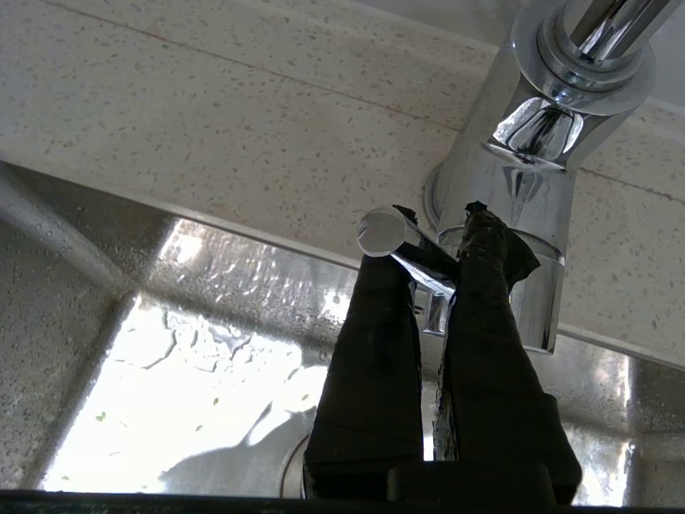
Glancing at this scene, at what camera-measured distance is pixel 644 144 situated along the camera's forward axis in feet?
0.69

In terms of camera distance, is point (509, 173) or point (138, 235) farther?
point (138, 235)

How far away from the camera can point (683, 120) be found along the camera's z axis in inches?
7.85

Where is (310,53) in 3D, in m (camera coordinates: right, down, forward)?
(-0.015, -0.098, 0.226)

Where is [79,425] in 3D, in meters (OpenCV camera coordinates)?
(-0.203, 0.132, 0.375)

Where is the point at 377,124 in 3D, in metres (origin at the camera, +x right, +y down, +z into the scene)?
(0.018, -0.067, 0.238)

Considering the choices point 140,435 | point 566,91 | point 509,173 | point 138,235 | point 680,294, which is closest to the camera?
point 566,91

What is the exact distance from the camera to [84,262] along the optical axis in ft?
1.12

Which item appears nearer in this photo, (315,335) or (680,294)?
(680,294)

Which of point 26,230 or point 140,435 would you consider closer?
point 26,230

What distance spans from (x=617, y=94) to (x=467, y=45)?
95mm

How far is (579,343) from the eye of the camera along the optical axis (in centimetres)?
21.1

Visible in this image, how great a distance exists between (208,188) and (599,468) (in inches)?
14.63

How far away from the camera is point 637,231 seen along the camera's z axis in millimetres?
224

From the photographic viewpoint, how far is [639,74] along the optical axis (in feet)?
0.41

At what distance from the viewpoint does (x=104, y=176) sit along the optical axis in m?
0.23

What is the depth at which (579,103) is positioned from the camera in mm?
126

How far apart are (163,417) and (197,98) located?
0.842ft

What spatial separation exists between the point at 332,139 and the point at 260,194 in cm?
4.6

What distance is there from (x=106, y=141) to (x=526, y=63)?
192 mm

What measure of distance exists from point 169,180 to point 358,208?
0.09 metres

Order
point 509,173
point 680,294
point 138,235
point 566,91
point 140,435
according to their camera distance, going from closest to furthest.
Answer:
point 566,91 < point 509,173 < point 680,294 < point 138,235 < point 140,435

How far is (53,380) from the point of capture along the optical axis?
35.4 cm
